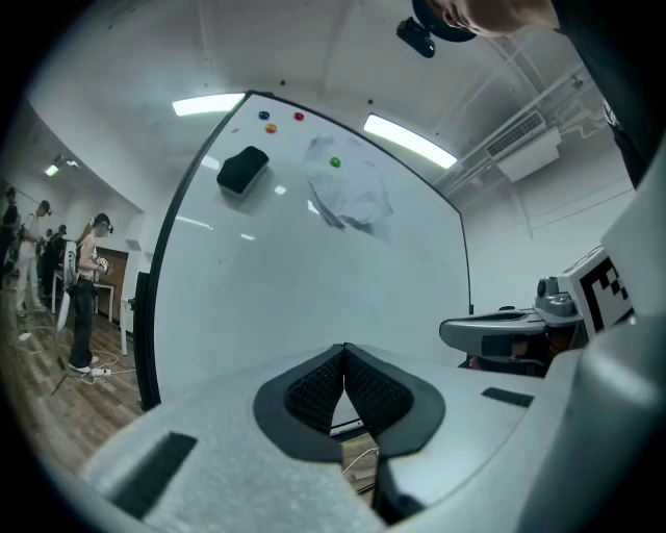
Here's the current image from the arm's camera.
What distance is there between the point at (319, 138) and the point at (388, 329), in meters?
It comes to 0.570 meters.
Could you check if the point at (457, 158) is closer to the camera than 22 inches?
no
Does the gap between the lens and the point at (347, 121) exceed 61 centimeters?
yes
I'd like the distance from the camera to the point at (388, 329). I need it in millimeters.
404 millimeters from the camera.
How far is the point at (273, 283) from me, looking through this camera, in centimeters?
The camera is 28.8 centimeters from the point at (273, 283).
